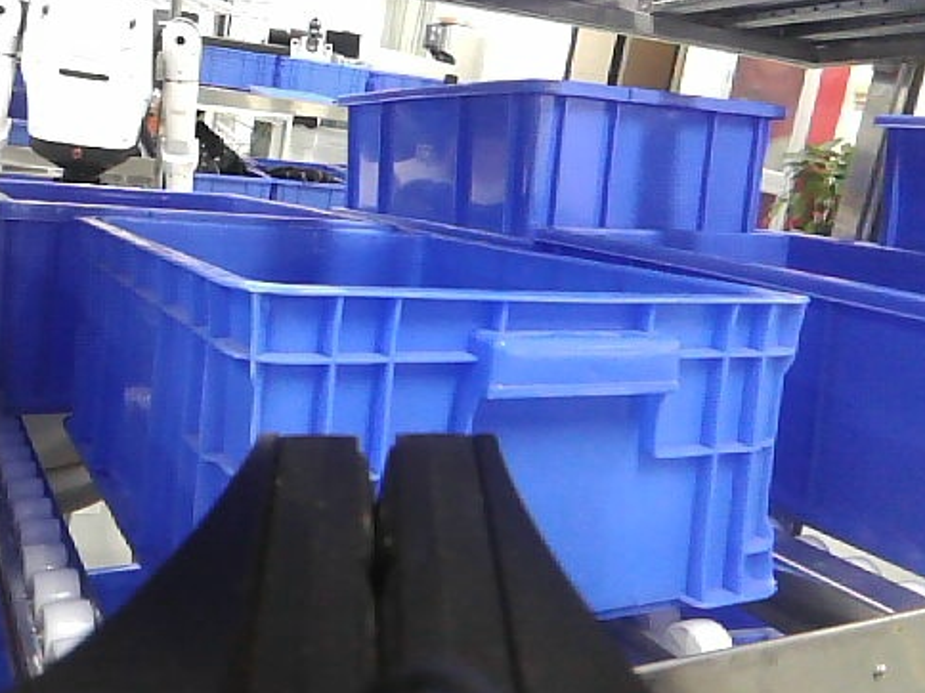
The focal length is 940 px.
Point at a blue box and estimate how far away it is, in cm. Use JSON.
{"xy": [534, 386], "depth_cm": 41.0}
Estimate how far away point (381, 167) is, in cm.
111.3
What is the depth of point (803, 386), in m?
0.65
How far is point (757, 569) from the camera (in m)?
0.50
